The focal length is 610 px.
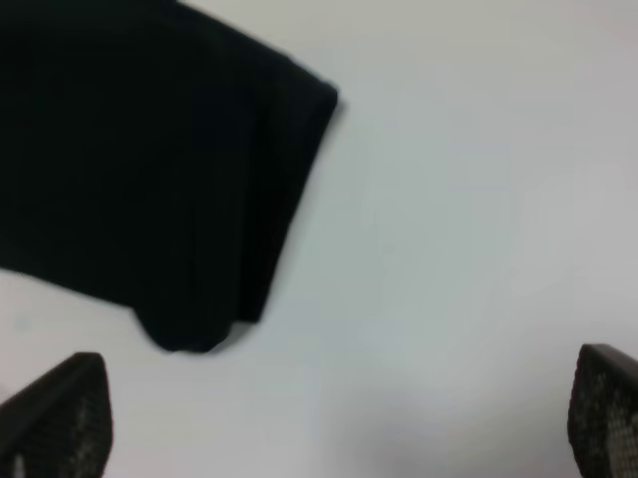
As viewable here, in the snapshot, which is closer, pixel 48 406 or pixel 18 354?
pixel 48 406

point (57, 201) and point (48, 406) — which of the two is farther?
point (57, 201)

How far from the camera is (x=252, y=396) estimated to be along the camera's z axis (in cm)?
32.4

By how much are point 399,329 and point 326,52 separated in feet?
0.51

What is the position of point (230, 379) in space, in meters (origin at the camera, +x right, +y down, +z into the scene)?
(-0.048, 0.074, 0.321)

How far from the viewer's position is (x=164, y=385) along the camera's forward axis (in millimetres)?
313

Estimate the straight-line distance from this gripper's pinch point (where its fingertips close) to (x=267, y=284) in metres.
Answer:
0.20

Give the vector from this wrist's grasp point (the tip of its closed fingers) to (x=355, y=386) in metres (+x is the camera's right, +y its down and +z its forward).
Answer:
(0.017, 0.052, 0.217)

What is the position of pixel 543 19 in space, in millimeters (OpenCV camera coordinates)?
(127, -126, 350)

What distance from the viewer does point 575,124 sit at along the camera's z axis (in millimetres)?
359

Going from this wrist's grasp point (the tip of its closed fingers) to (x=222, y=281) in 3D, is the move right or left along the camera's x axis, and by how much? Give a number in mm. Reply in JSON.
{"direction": "left", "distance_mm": 53}

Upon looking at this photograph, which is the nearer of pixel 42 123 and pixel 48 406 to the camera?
pixel 48 406

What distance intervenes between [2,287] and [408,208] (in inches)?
8.22

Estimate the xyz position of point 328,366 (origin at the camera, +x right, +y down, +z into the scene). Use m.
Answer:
(0.004, 0.070, 0.333)

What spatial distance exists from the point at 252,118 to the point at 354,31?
7.4cm

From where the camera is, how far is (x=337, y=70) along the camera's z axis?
1.059ft

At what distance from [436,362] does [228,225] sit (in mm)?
142

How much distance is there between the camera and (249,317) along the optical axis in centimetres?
31.8

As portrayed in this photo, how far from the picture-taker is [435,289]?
34.4cm

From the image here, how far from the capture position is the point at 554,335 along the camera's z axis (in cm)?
36.4

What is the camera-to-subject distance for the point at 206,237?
1.013ft

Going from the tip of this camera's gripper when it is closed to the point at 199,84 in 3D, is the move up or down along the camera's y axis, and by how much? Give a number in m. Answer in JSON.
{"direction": "up", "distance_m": 0.106}

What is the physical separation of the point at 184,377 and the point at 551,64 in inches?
10.61

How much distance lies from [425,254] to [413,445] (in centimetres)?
10.9

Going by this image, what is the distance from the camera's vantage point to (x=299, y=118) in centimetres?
31.2
